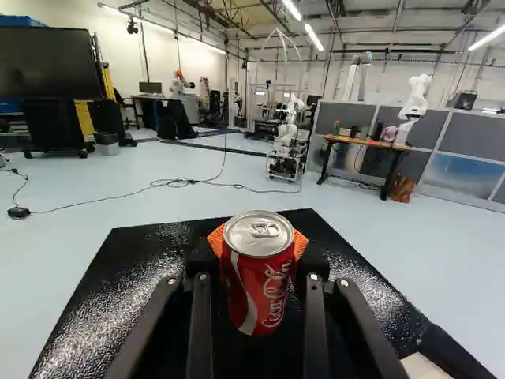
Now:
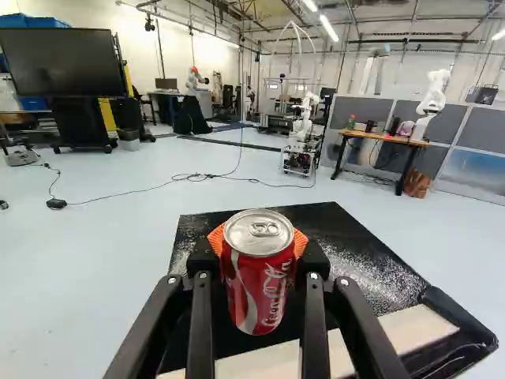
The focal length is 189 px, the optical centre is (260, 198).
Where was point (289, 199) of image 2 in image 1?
[273, 205]
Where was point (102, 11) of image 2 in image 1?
[81, 12]
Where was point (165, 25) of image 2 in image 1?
[149, 29]
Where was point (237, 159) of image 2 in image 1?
[222, 164]
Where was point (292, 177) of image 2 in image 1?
[278, 182]
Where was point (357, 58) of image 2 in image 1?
[342, 67]
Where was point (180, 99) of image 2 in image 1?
[164, 104]
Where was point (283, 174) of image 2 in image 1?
[269, 180]
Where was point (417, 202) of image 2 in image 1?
[402, 207]
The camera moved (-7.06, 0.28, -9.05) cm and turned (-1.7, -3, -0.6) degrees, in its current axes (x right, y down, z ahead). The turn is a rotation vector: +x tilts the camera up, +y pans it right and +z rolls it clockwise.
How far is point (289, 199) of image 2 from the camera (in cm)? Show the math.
Match in image 1: (273, 205)
Lens distortion: small
With the camera's turn undone = (273, 205) rotated by (1.7, 3, 0.6) degrees = (283, 200)
Shift in x = 283 − 289 = -6 px, too small to triangulate
Depth by eye ≈ 231.6 cm
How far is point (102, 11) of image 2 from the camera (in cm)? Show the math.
Match in image 1: (81, 12)
Lens distortion: too large to triangulate
Depth by eye ≈ 431.7 cm
